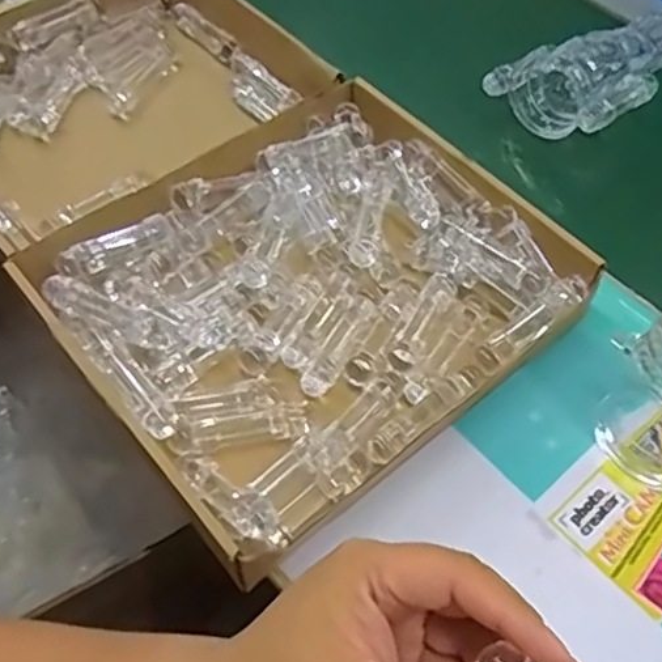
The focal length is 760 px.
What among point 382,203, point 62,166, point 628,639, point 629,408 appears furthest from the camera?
point 62,166

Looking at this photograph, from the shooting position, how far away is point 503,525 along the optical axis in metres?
0.471

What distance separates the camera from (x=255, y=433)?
0.495m

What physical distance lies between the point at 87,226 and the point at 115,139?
159 mm

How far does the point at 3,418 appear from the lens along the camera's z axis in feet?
2.548

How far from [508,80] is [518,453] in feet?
1.207

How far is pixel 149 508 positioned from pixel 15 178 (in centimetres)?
31.3

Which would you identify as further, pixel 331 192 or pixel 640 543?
pixel 331 192

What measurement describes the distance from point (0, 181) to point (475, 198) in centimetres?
39.1

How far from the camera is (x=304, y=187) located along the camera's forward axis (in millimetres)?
582

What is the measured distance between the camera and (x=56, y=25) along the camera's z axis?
2.331ft

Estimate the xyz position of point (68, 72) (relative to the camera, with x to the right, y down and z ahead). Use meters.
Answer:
(-0.235, -0.232, 0.696)

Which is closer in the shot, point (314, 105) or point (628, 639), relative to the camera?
point (628, 639)

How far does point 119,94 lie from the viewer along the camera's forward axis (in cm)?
69.6

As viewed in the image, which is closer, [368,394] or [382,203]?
[368,394]

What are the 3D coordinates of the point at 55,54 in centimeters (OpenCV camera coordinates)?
(-25.1, -25.4, 71.2)

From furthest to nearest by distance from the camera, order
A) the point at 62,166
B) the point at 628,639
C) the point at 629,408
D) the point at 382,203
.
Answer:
the point at 62,166 > the point at 382,203 > the point at 629,408 > the point at 628,639

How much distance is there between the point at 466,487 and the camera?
0.484m

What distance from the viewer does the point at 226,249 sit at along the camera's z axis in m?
0.587

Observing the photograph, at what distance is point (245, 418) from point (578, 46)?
45.3cm

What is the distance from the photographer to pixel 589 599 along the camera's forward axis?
0.446 meters

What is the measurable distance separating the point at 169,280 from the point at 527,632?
390 millimetres

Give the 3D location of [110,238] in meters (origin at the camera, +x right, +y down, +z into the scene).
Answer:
(-0.157, -0.066, 0.554)
